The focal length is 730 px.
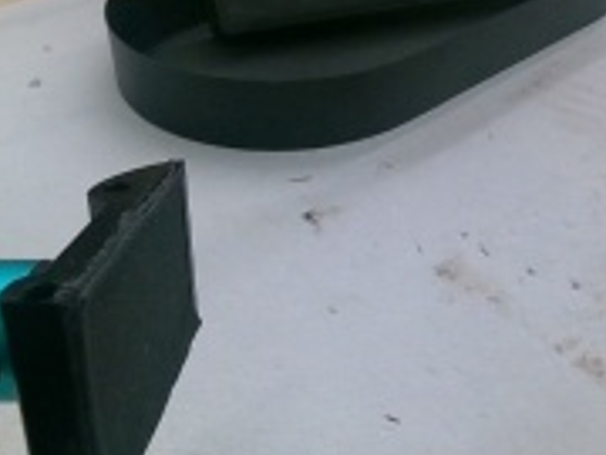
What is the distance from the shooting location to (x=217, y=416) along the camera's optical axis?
0.191 metres

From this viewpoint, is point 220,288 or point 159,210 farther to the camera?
point 220,288

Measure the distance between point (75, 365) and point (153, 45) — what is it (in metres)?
0.301

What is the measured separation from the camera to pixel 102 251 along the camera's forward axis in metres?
0.082

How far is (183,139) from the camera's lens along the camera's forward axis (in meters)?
0.291

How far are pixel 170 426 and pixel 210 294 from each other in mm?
46

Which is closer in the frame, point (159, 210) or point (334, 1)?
point (159, 210)

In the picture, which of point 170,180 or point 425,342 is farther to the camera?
point 425,342

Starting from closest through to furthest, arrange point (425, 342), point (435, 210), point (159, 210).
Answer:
point (159, 210) < point (425, 342) < point (435, 210)

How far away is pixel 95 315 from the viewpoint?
0.253ft

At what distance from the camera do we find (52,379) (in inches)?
2.95

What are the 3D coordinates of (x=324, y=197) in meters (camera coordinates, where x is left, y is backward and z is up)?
(-0.008, -0.258, 0.011)

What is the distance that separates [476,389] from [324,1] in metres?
0.218

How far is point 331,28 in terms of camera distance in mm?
363

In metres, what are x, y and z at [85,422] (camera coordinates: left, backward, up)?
(0.022, -0.076, -0.020)

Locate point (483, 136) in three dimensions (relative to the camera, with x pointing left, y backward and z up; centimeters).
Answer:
(-7.2, -28.5, 3.6)

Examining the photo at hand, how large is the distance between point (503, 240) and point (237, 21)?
171 millimetres

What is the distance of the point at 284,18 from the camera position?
0.342 metres

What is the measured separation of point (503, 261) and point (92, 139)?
0.166m

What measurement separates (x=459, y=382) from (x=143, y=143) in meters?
0.159

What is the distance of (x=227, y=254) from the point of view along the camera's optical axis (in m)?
0.238

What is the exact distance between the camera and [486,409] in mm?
188

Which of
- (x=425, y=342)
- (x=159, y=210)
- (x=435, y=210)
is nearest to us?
(x=159, y=210)
